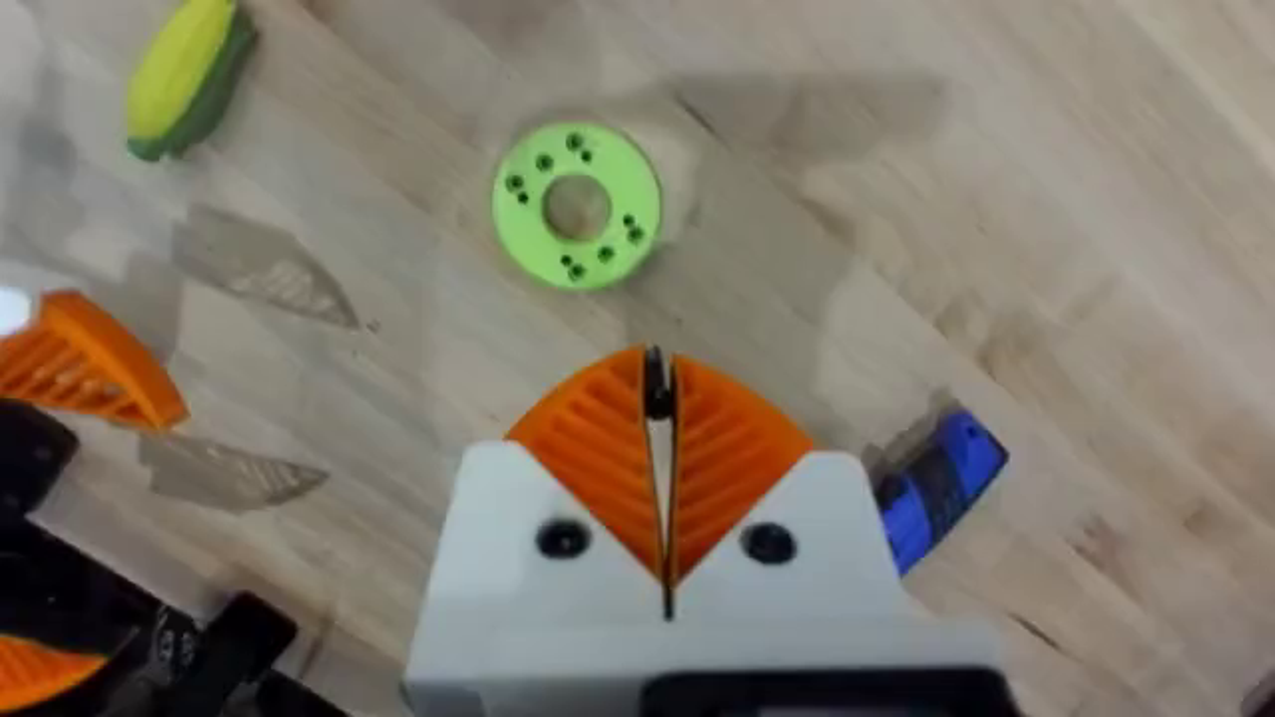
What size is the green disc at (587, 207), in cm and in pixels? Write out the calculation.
Physical size ~ 8.8 cm
Endpoints: (493, 207), (660, 207)
Apparent size = 660 - 493 = 167 px
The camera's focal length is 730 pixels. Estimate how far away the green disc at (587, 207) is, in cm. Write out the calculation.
Depth = focal length * physical size / apparent size = 730 * 8.8 / 167 = 38.5 cm
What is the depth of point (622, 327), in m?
0.423
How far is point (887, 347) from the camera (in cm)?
43.0
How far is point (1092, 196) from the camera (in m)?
0.407
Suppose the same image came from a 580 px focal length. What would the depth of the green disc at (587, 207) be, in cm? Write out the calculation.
Depth = focal length * physical size / apparent size = 580 * 8.8 / 167 = 30.6 cm
